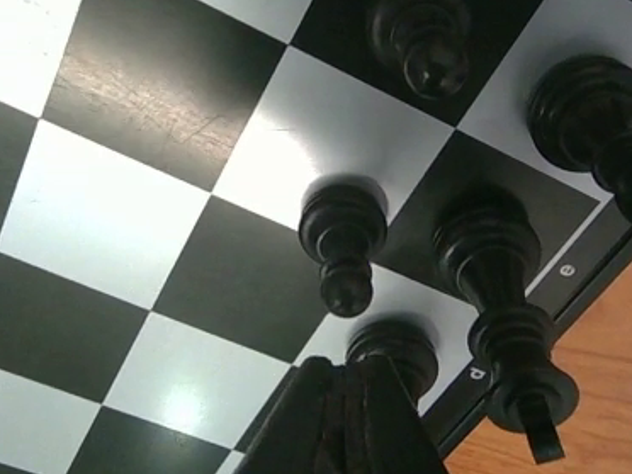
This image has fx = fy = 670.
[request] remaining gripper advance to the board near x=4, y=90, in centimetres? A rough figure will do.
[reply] 3
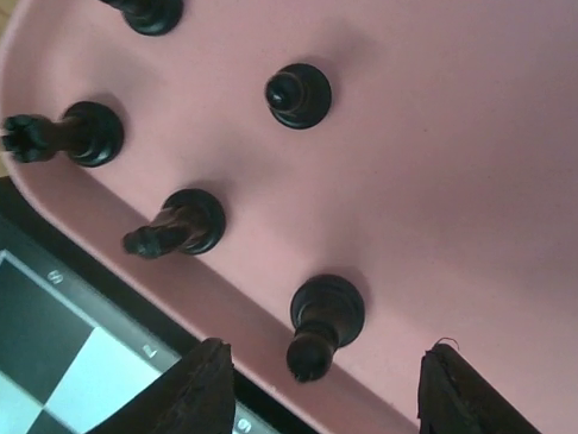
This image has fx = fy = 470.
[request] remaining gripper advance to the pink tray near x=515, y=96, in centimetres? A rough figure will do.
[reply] 4
